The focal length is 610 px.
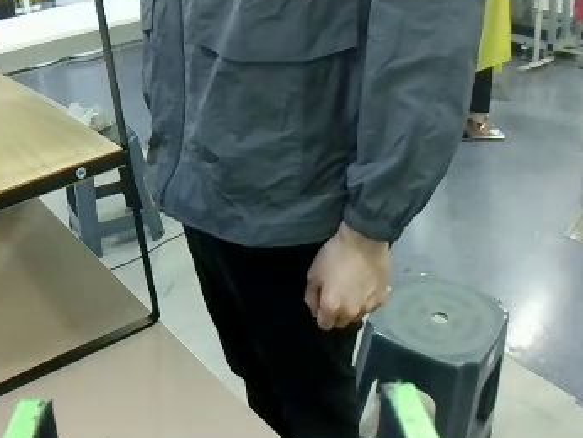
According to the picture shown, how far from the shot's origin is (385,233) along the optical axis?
0.550 meters

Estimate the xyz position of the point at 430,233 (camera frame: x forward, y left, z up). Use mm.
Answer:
(2239, -517, -50)

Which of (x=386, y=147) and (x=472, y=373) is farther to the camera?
(x=472, y=373)

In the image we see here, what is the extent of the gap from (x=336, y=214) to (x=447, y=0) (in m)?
0.250

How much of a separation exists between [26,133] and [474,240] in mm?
1914

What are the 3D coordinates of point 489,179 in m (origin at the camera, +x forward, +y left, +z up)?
(2.569, -0.859, 0.171)

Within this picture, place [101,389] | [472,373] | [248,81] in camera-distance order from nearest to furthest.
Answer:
[101,389] < [248,81] < [472,373]

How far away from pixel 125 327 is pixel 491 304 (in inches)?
35.43

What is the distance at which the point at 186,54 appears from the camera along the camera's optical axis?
0.627 metres

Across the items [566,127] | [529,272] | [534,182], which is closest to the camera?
[529,272]

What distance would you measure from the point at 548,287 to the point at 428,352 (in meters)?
0.969

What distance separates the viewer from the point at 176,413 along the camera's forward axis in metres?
0.418

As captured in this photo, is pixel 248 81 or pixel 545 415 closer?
pixel 248 81

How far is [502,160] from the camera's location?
106.50 inches

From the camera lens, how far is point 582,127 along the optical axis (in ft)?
9.719

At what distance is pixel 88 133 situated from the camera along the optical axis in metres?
0.468

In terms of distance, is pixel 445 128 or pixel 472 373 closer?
pixel 445 128

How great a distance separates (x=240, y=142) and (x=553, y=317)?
58.01 inches

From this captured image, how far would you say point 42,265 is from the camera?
61.2cm

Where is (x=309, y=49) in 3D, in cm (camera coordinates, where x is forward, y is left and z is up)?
(55.7, -2.0, 15.6)

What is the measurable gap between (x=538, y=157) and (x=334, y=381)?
2250mm

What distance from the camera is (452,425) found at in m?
1.144

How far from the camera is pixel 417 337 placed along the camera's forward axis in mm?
1142
